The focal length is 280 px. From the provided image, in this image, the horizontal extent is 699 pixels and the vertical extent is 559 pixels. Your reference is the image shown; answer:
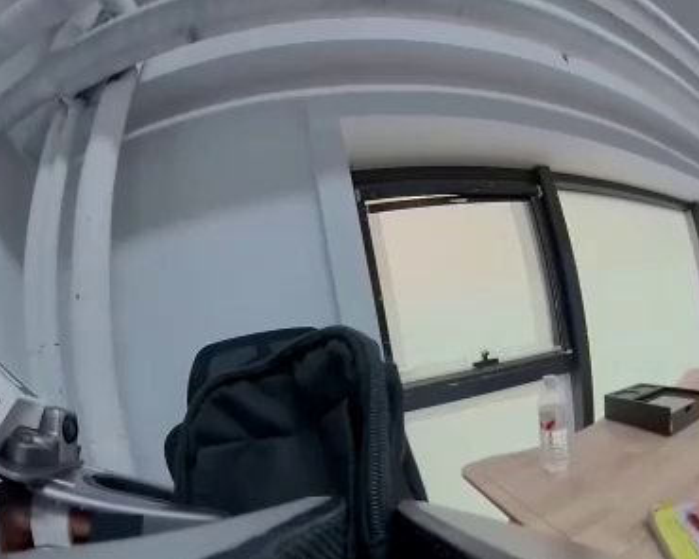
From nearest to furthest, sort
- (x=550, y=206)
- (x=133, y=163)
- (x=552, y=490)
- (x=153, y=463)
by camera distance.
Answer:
(x=552, y=490) → (x=153, y=463) → (x=133, y=163) → (x=550, y=206)

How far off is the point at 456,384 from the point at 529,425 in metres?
0.441

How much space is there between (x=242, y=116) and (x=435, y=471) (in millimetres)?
1456

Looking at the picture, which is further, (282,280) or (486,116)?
(486,116)

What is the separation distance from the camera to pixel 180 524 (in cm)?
9.5

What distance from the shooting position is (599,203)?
1.296 meters

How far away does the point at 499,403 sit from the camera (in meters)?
1.001

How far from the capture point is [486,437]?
968mm

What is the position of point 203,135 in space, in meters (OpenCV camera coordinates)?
(-0.459, -0.477, 0.872)

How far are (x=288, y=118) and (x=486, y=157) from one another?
31.52 inches

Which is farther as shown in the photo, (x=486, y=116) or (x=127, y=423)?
(x=486, y=116)

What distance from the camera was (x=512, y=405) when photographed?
1.001 m

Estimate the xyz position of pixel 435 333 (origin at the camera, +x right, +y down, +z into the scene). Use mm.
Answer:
(335, 201, 1068)

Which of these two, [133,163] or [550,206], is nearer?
[133,163]

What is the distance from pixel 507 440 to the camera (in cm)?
96.6

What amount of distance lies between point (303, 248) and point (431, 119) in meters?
0.606

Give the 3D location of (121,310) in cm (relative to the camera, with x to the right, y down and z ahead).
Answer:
(-64.4, 5.1, 70.6)

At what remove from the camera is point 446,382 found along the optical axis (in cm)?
97.6

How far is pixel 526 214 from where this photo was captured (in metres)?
1.218

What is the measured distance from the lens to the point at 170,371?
672 mm

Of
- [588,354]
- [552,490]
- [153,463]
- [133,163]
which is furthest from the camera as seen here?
[588,354]

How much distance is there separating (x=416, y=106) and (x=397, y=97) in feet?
0.229

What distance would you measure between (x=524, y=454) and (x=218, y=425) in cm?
80.2
